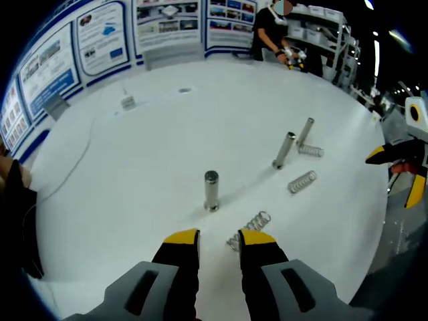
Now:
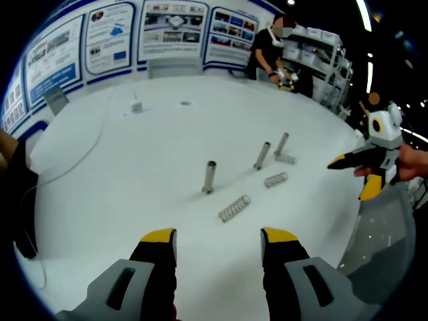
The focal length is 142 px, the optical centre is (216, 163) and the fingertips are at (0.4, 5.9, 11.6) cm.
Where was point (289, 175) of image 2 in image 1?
[317, 174]
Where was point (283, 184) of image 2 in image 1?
[311, 186]
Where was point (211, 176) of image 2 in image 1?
[214, 189]
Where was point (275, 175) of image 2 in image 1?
[301, 176]
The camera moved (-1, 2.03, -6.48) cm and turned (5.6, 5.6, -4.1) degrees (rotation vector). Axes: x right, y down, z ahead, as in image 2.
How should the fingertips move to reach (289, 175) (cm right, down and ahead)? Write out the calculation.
Same point in image 1: (317, 174)
Lens distortion: too large to triangulate
Depth ≈ 26.5 cm
Right of the camera ≈ 15.2 cm
Down from the camera ≈ 2.5 cm
From the fingertips = (right, down, depth) - fingertips = (15.2, 2.5, 26.5) - (0.4, 5.9, 11.6) = (14.8, -3.4, 14.9) cm
Between the fingers? no
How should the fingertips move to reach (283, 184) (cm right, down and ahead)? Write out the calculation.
Same point in image 1: (311, 186)
Lens distortion: too large to triangulate
Depth ≈ 24.5 cm
Right of the camera ≈ 12.7 cm
Down from the camera ≈ 3.9 cm
From the fingertips = (right, down, depth) - fingertips = (12.7, 3.9, 24.5) - (0.4, 5.9, 11.6) = (12.3, -2.0, 12.9) cm
Between the fingers? no
